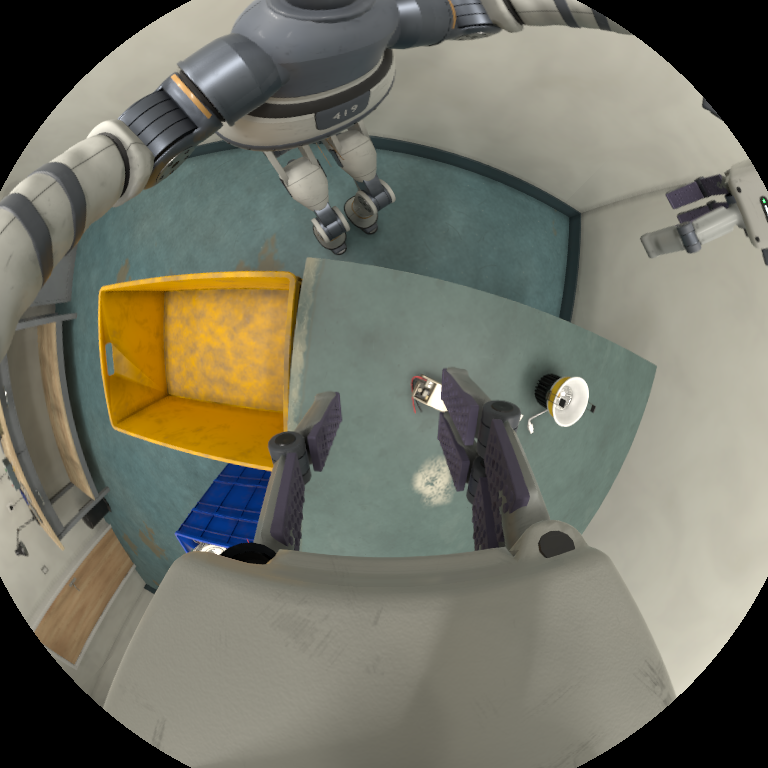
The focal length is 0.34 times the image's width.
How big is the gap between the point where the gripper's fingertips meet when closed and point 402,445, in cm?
31.6

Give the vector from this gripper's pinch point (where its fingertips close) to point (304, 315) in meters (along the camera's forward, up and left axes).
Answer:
(0.234, 0.120, 0.121)

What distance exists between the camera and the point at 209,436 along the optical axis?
1.797ft

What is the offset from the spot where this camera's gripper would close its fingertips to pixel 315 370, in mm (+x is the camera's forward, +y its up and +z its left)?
(258, 39, 108)

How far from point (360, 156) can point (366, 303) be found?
462 mm

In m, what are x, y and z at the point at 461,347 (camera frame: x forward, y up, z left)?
(0.391, 0.057, -0.122)

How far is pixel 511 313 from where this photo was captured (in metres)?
0.380

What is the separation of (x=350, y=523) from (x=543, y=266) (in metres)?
1.449

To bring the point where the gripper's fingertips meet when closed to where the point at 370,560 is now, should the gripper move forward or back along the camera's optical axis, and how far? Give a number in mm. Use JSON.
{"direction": "back", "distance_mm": 91}

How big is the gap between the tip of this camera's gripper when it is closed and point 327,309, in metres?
0.280

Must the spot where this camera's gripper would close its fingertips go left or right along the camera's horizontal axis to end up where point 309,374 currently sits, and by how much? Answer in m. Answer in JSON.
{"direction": "left", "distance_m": 0.118}

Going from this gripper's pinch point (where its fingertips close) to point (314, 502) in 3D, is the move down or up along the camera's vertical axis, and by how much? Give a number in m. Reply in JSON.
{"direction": "down", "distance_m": 0.213}

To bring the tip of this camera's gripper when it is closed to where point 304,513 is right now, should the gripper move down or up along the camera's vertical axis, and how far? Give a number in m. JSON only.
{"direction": "down", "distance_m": 0.245}

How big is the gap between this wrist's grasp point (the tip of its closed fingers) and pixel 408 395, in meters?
0.280

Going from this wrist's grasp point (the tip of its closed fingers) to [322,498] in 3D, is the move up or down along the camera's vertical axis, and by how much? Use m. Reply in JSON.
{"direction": "down", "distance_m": 0.201}

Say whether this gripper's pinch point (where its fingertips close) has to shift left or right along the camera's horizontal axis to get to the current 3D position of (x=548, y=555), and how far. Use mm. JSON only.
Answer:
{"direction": "right", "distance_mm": 25}

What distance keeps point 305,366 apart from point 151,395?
2.332 ft

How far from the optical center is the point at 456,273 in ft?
3.633

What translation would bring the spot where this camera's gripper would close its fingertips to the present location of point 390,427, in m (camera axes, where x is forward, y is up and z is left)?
(0.291, -0.053, -0.007)

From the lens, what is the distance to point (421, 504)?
0.472 meters
